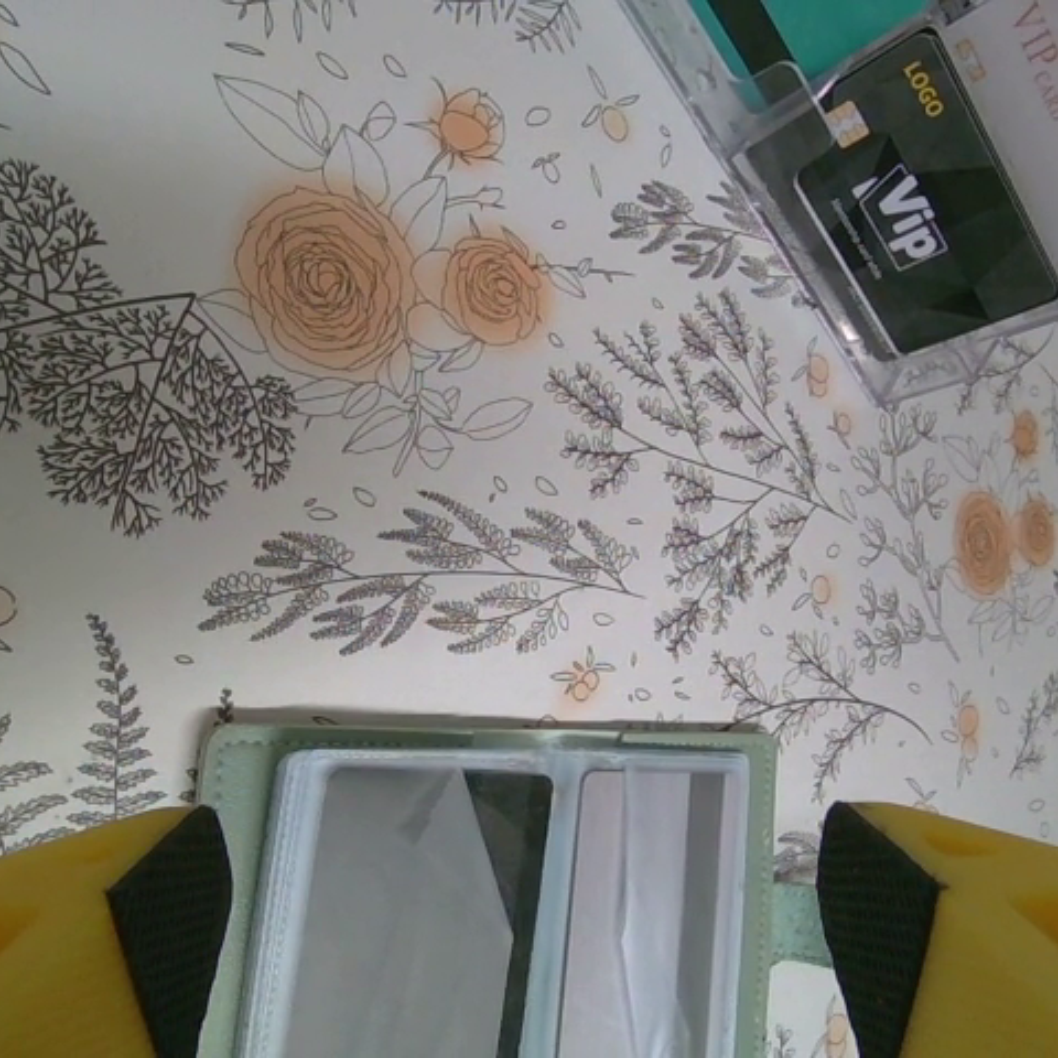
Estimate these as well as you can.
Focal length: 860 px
Question: what depth is the glossy black VIP card at (x=918, y=208) at
Answer: 24.4 centimetres.

Question: Need the glossy black VIP card at (x=918, y=208)'s length.
Answer: 8.7 centimetres.

Question: What depth does the camera see the sage-green wallet at (x=457, y=891) at?
Answer: 18.0 centimetres.

